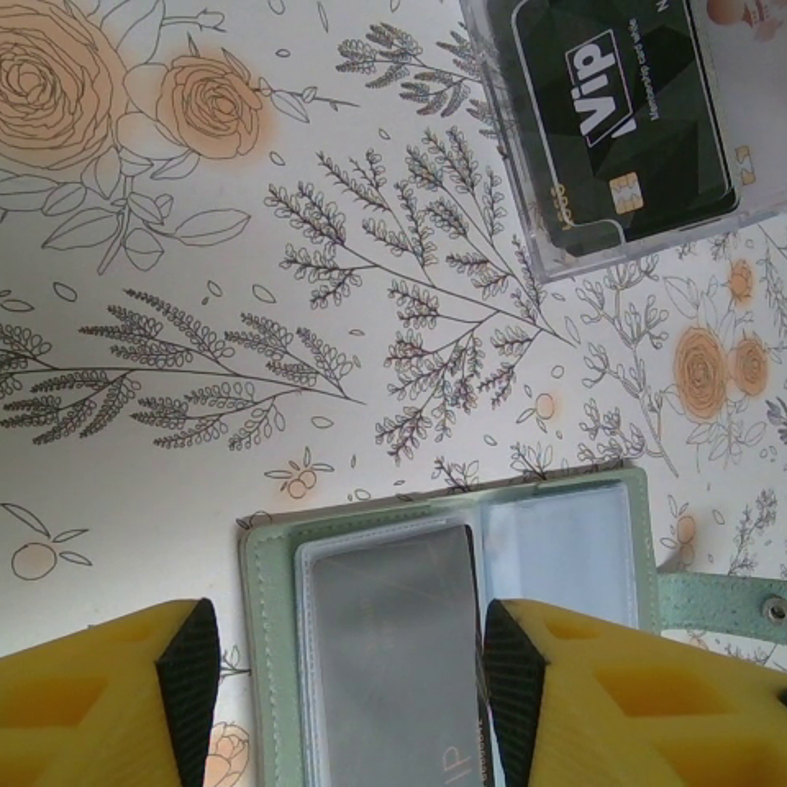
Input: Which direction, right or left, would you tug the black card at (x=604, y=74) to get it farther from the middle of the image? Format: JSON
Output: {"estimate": "right"}
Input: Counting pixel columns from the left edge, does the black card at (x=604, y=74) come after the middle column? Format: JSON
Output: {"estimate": "yes"}
